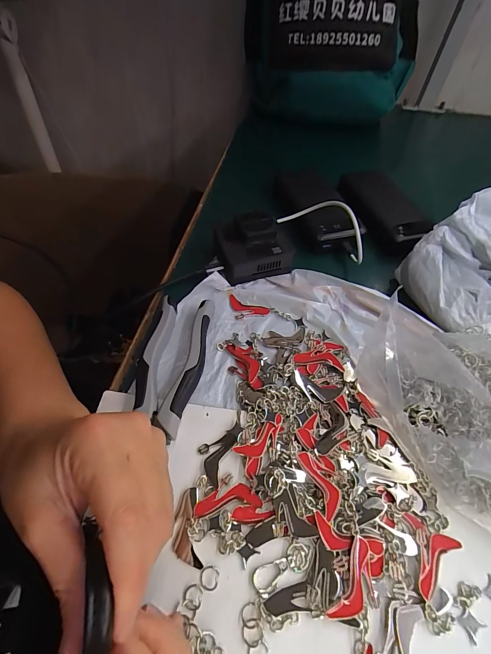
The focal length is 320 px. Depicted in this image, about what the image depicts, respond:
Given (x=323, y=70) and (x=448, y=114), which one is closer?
(x=323, y=70)

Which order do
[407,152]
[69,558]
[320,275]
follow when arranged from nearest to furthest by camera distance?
[69,558], [320,275], [407,152]

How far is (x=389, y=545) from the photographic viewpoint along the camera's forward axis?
20.9 centimetres

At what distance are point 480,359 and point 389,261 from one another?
0.543ft

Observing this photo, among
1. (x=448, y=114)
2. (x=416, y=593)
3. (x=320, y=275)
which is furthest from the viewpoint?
(x=448, y=114)

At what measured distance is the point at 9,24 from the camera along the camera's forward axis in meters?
0.684

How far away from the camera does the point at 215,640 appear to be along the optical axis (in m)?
0.182

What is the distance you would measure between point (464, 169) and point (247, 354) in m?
0.839

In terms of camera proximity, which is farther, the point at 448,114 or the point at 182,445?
the point at 448,114

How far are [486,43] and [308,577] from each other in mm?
925

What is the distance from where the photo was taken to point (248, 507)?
0.221m

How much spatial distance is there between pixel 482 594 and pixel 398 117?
2.560ft

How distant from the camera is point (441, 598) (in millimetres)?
196

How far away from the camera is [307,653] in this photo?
0.597 ft

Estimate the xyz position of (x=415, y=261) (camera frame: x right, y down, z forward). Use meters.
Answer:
(0.177, -0.068, 0.327)

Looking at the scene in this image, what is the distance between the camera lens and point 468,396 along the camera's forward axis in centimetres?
25.5

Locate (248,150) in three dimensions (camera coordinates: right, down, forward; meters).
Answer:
(0.006, -0.385, 0.688)

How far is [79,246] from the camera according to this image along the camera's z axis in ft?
4.412

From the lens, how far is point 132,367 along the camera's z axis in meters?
0.289

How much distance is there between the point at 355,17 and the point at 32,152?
1017mm

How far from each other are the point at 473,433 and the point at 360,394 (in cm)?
8.5

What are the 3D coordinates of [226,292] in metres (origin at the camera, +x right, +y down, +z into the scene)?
(-0.021, -0.038, 0.343)
